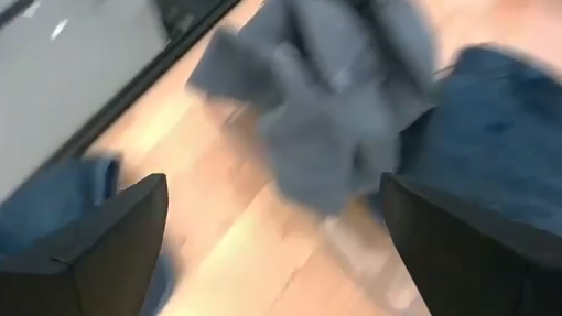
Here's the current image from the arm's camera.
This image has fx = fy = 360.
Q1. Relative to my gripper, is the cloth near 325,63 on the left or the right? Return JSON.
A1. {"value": "right"}

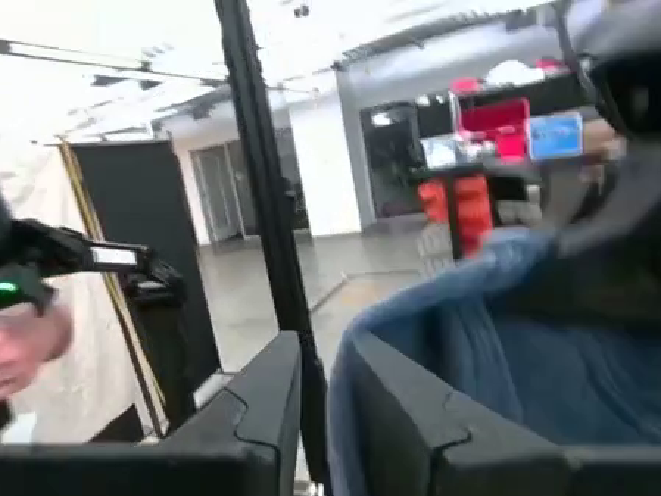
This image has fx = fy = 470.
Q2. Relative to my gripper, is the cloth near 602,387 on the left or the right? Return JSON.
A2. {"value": "right"}

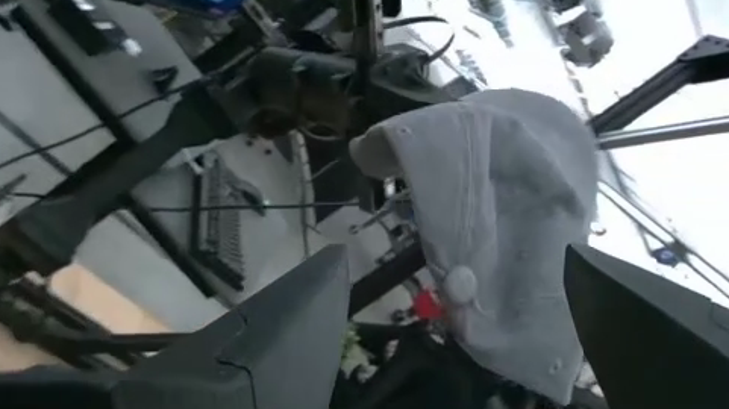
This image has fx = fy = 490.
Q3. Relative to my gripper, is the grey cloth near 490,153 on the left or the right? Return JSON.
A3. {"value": "right"}

